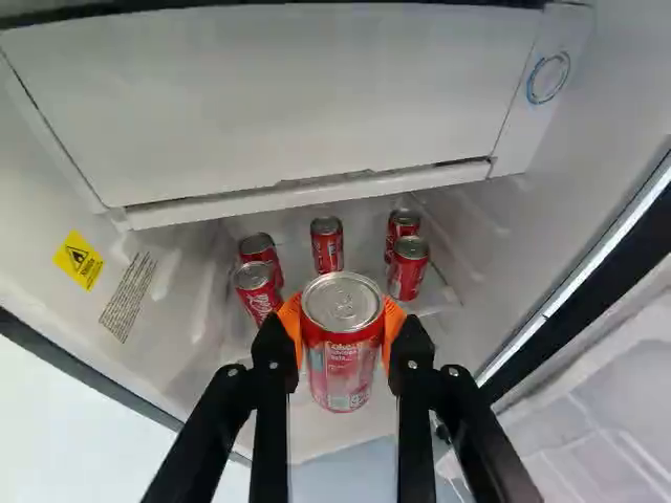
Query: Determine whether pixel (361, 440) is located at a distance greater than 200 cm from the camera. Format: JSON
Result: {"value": false}
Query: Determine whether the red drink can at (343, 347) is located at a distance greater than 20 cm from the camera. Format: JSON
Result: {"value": false}
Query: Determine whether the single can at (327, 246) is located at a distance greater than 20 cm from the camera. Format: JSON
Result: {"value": true}
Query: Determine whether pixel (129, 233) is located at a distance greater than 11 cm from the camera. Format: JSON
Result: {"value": true}
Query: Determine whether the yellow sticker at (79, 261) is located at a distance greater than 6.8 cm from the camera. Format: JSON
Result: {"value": true}
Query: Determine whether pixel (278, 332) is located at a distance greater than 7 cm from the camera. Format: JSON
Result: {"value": true}
